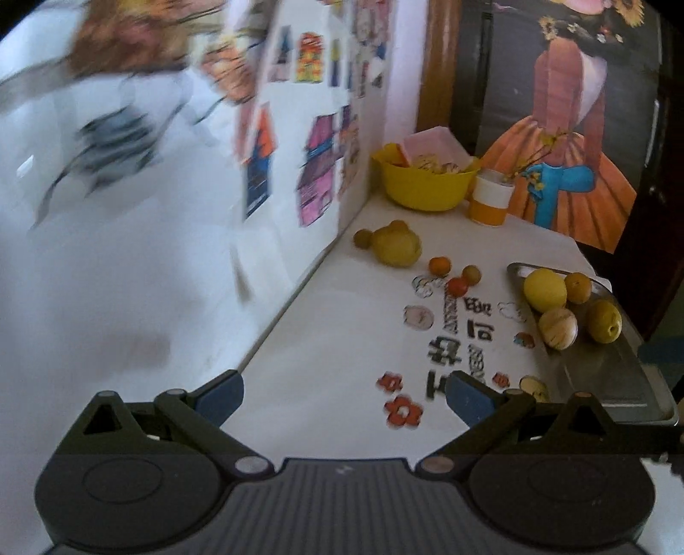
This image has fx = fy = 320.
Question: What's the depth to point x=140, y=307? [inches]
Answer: 5.3 inches.

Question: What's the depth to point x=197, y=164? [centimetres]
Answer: Depth: 14.8 centimetres.

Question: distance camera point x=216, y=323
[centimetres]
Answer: Roughly 20.8 centimetres from the viewpoint.

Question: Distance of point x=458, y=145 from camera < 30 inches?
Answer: yes

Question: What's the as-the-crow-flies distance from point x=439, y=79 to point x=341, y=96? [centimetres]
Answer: I'd say 43.1 centimetres.

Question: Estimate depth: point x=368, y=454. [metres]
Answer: It's 0.201 metres away.

